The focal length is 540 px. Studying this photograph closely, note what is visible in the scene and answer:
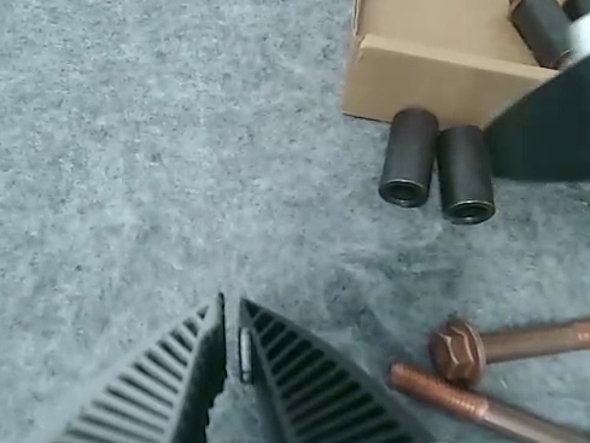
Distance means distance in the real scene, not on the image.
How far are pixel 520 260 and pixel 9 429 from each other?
17.3cm

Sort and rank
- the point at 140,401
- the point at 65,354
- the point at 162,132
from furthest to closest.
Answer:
the point at 162,132 > the point at 65,354 > the point at 140,401

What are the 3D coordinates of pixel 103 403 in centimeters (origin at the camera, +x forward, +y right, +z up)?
(9.3, -3.3, -3.1)

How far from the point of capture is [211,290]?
0.179 meters

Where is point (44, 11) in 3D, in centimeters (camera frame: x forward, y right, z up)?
(22.6, -10.4, 8.7)

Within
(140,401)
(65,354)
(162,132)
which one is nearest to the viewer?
(140,401)

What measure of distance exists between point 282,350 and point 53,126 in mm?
139

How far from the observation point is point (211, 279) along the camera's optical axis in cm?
18.1

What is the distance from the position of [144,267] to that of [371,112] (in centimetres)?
10.4

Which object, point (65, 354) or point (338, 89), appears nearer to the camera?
point (65, 354)

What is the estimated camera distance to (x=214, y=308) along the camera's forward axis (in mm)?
124

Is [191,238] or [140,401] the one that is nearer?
[140,401]

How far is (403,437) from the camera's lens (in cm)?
8.6

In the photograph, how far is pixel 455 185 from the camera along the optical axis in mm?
193

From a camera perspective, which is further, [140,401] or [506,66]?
[506,66]

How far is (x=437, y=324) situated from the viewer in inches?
7.15

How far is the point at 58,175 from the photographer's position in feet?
0.631

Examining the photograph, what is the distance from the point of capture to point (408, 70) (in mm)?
194

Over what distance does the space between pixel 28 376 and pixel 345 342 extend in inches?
3.82

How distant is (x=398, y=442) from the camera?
0.278ft

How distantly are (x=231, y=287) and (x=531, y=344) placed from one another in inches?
3.90

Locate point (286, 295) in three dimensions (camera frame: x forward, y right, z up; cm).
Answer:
(18.1, -0.3, -2.5)

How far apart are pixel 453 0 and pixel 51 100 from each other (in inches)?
7.10
